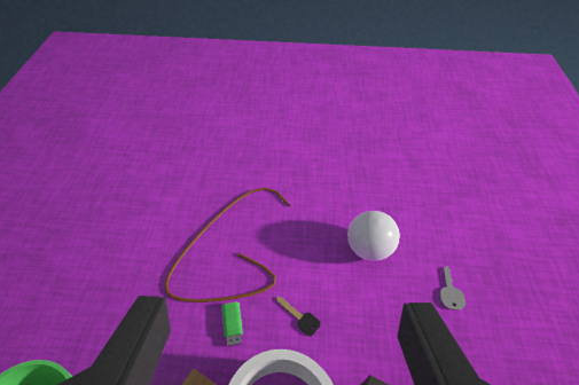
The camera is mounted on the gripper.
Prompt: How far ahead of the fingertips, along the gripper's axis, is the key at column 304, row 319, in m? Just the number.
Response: 0.19

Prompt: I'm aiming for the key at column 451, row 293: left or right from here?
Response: right

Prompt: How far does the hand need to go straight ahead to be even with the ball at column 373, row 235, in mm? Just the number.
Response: 232

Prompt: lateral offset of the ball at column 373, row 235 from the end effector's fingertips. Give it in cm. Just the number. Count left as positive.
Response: -9

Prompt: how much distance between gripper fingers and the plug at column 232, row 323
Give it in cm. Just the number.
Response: 25

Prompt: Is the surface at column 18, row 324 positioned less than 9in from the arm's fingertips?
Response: no

